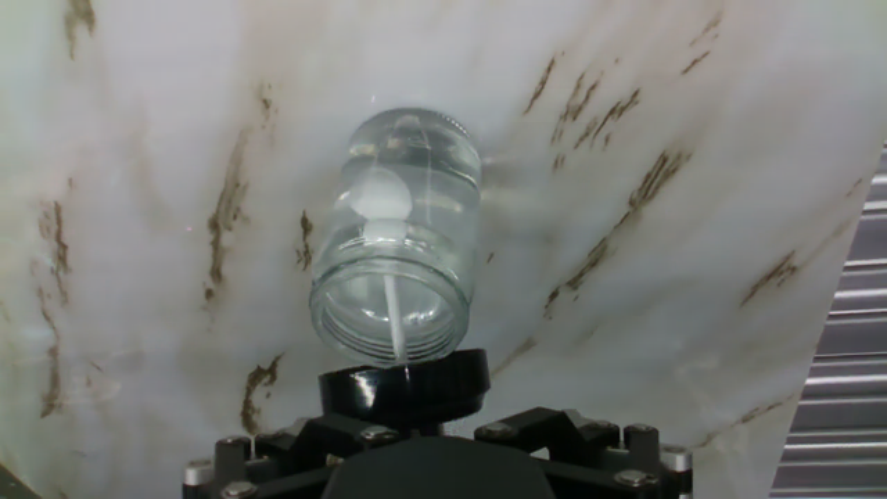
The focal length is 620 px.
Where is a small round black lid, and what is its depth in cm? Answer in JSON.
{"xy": [413, 395], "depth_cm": 21.0}
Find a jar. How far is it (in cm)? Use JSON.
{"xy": [392, 269], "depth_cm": 21.3}
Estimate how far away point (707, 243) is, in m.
0.33
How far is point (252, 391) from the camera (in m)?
0.44
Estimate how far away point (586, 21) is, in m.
0.25
